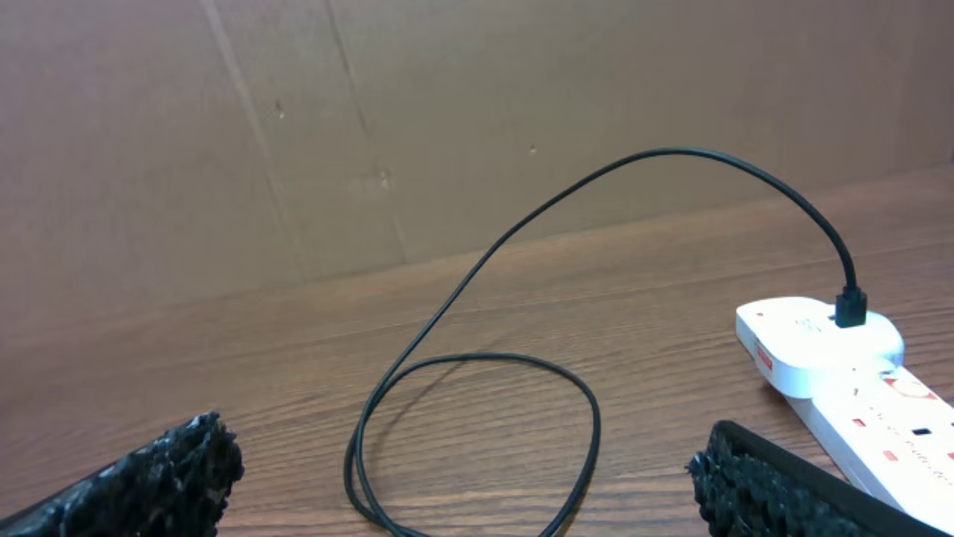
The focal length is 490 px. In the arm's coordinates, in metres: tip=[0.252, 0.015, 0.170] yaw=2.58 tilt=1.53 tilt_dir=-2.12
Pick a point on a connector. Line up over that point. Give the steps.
Connector: pixel (853, 299)
Where the gripper would land: below the image
Error right in the image ~ 0.191 m
Error up in the image ~ 0.163 m
Image right, in the arm's axes = (cos(yaw), sin(yaw)) = (cos(2.58), sin(2.58)) = (-0.846, 0.533)
Image up, in the arm's axes = (-sin(yaw), cos(yaw)) = (-0.533, -0.846)
Move = error right * image right + error up * image up = 0.191 * (-0.846, 0.533) + 0.163 * (-0.533, -0.846) = (-0.248, -0.036) m
Target = tip + move = (0.252, 0.015) + (-0.248, -0.036) = (0.004, -0.021) m
Length of the move = sqrt((-0.248)**2 + (-0.036)**2) = 0.251 m
Lined up already (within 0.02 m)? 0.251 >= 0.02, so no
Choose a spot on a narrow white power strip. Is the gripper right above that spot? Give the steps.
Narrow white power strip: pixel (875, 416)
Where the gripper would land: below the image
Error right in the image ~ 0.185 m
Error up in the image ~ 0.127 m
Image right, in the arm's axes = (cos(yaw), sin(yaw)) = (cos(2.58), sin(2.58)) = (-0.846, 0.533)
Image up, in the arm's axes = (-sin(yaw), cos(yaw)) = (-0.533, -0.846)
Move = error right * image right + error up * image up = 0.185 * (-0.846, 0.533) + 0.127 * (-0.533, -0.846) = (-0.224, -0.009) m
Target = tip + move = (0.252, 0.015) + (-0.224, -0.009) = (0.028, 0.006) m
Length of the move = sqrt((-0.224)**2 + (-0.009)**2) = 0.224 m
Lined up (within 0.02 m)? 0.224 >= 0.02, so no
